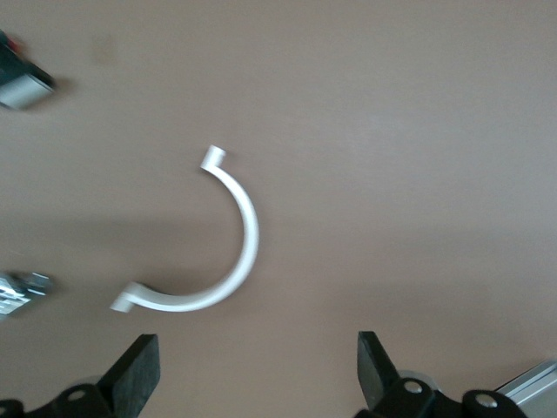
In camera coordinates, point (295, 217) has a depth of 38 centimeters.
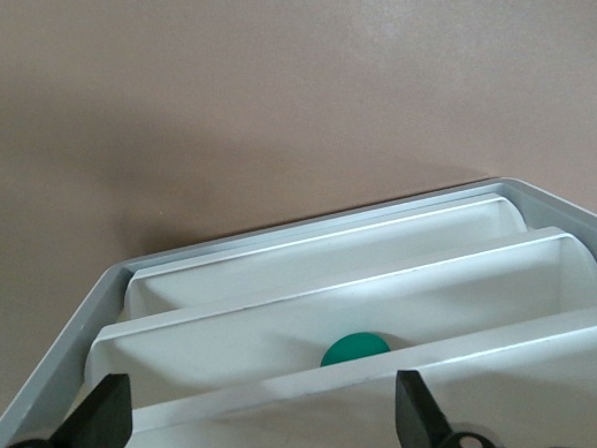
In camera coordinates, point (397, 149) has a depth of 30 centimeters.
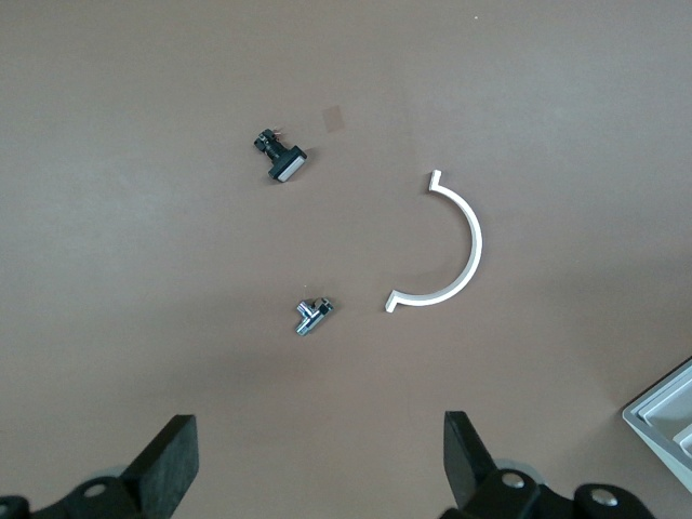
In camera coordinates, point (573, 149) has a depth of 54 centimeters.
